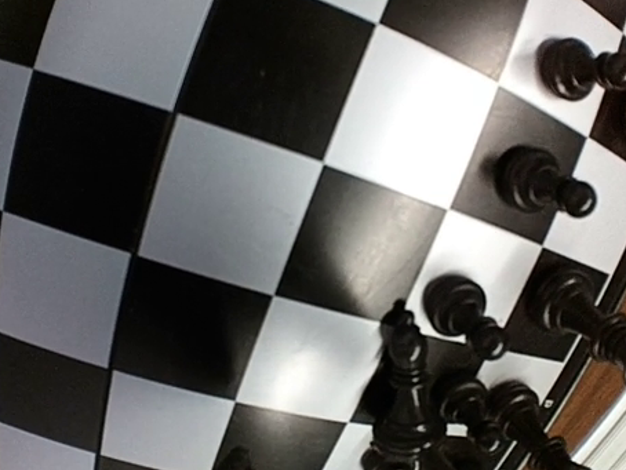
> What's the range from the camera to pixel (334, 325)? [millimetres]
Depth: 109 millimetres.
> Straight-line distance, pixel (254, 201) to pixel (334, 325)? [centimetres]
That's roughly 3.6 centimetres.
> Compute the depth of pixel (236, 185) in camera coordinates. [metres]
About 0.095 metres from the camera.
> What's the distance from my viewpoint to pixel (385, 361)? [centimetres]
11.5 centimetres or so.
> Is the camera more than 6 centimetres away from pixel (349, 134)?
yes
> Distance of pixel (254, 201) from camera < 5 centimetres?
no
